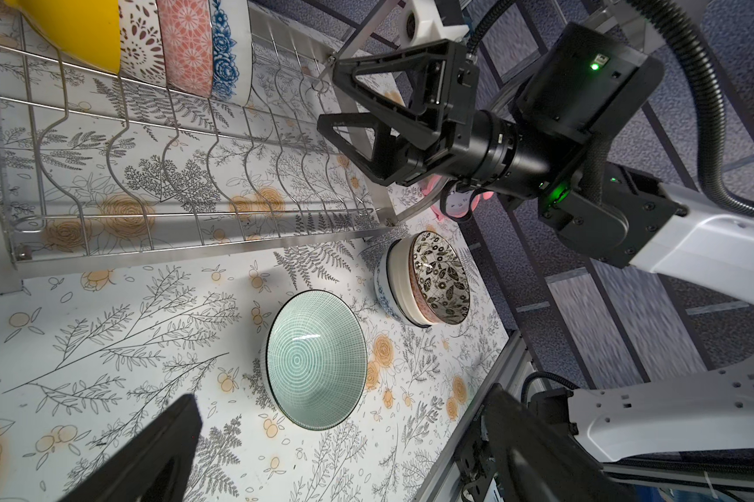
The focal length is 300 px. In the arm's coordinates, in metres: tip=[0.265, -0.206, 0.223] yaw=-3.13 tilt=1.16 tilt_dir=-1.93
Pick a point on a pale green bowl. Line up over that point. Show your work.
Pale green bowl: pixel (314, 355)
Going straight down, the gripper lands at: (174, 422)
Gap right in the picture ≈ 0.120 m
Gap up in the picture ≈ 0.059 m
Picture right, in the arm's axes = (cos(yaw), sin(yaw)) = (cos(-3.13), sin(-3.13)) = (-1.000, -0.012)
Picture up, in the arm's axes = (-sin(yaw), cos(yaw)) = (0.012, -1.000)
Move = gap right · picture right + gap up · picture up = 0.120 · (-1.000, -0.012) + 0.059 · (0.012, -1.000) = (-0.119, -0.060) m
New position = tip + move = (0.265, -0.206) + (-0.119, -0.060) = (0.146, -0.266) m
Distance to move = √((-0.119)² + (-0.060)²) = 0.133 m
Lined up before the move (within 0.02 m)? 0.133 ≥ 0.02, so no
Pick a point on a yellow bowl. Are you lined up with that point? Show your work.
Yellow bowl: pixel (69, 7)
Going straight down, the gripper lands at: (174, 422)
Gap right in the picture ≈ -0.148 m
Gap up in the picture ≈ 0.217 m
Picture right, in the arm's axes = (cos(yaw), sin(yaw)) = (cos(-3.13), sin(-3.13)) = (-1.000, -0.012)
Picture up, in the arm's axes = (-sin(yaw), cos(yaw)) = (0.012, -1.000)
Move = gap right · picture right + gap up · picture up = -0.148 · (-1.000, -0.012) + 0.217 · (0.012, -1.000) = (0.151, -0.215) m
New position = tip + move = (0.265, -0.206) + (0.151, -0.215) = (0.416, -0.421) m
Distance to move = √(0.151² + (-0.215)²) = 0.263 m
Lined up (within 0.02 m)? 0.263 ≥ 0.02, so no
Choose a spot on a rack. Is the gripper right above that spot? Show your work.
Rack: pixel (1, 255)
Going straight down, the gripper lands at: (174, 422)
Gap right in the picture ≈ -0.118 m
Gap up in the picture ≈ 0.066 m
Picture right, in the arm's axes = (cos(yaw), sin(yaw)) = (cos(-3.13), sin(-3.13)) = (-1.000, -0.012)
Picture up, in the arm's axes = (-sin(yaw), cos(yaw)) = (0.012, -1.000)
Move = gap right · picture right + gap up · picture up = -0.118 · (-1.000, -0.012) + 0.066 · (0.012, -1.000) = (0.119, -0.065) m
New position = tip + move = (0.265, -0.206) + (0.119, -0.065) = (0.384, -0.271) m
Distance to move = √(0.119² + (-0.065)²) = 0.136 m
Lined up (within 0.02 m)? 0.136 ≥ 0.02, so no
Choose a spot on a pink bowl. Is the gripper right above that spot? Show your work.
Pink bowl: pixel (176, 22)
Going straight down, the gripper lands at: (174, 422)
Gap right in the picture ≈ -0.094 m
Gap up in the picture ≈ 0.247 m
Picture right, in the arm's axes = (cos(yaw), sin(yaw)) = (cos(-3.13), sin(-3.13)) = (-1.000, -0.012)
Picture up, in the arm's axes = (-sin(yaw), cos(yaw)) = (0.012, -1.000)
Move = gap right · picture right + gap up · picture up = -0.094 · (-1.000, -0.012) + 0.247 · (0.012, -1.000) = (0.097, -0.246) m
New position = tip + move = (0.265, -0.206) + (0.097, -0.246) = (0.362, -0.452) m
Distance to move = √(0.097² + (-0.246)²) = 0.264 m
Lined up (within 0.02 m)? 0.264 ≥ 0.02, so no
